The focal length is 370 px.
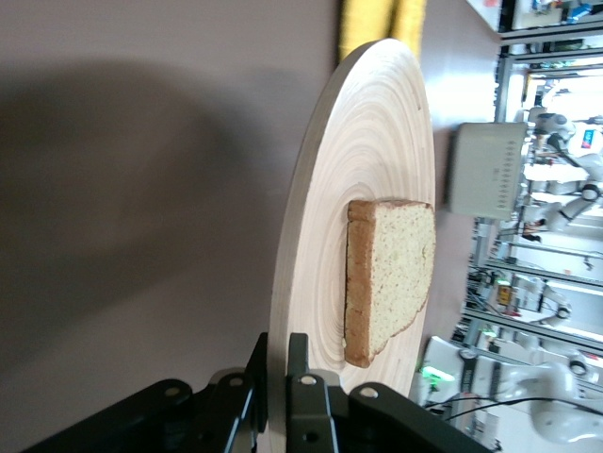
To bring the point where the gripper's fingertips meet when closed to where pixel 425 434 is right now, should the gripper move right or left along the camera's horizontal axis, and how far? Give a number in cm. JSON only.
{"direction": "right", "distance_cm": 4.1}

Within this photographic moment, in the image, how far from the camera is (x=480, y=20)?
104.5cm

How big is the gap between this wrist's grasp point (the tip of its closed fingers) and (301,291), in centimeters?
5.2

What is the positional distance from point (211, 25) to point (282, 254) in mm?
208

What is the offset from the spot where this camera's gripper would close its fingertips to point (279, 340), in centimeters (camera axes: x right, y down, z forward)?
(0.1, -2.3, -3.2)

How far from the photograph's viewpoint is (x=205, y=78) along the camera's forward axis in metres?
0.265

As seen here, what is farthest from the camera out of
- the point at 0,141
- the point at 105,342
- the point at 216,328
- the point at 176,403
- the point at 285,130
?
the point at 285,130

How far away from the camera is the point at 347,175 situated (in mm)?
242

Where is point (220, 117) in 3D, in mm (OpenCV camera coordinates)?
(-65, -87, 282)

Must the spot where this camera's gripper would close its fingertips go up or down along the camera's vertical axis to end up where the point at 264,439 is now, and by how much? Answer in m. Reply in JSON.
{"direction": "down", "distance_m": 0.064}

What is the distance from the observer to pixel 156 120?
0.778 ft

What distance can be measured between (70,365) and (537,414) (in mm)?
1130

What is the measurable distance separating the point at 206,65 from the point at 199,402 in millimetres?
232

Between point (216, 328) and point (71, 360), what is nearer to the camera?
point (71, 360)

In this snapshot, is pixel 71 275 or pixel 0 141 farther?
pixel 71 275

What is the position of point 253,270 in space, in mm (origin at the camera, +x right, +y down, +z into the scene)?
(-48, 38, 346)

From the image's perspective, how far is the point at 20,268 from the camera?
0.604 ft

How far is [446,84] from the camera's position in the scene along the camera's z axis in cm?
83.8

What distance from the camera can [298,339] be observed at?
0.152m

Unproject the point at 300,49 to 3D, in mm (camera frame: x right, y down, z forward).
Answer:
(-4, -177, 356)

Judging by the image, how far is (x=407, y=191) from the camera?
320 mm

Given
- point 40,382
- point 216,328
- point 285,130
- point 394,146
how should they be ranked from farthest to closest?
point 285,130 > point 216,328 > point 394,146 > point 40,382

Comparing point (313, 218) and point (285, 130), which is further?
point (285, 130)

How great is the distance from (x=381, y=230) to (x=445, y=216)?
85.9 centimetres

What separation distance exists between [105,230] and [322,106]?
151 millimetres

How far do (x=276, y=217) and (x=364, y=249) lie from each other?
13.6cm

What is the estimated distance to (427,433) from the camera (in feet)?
0.304
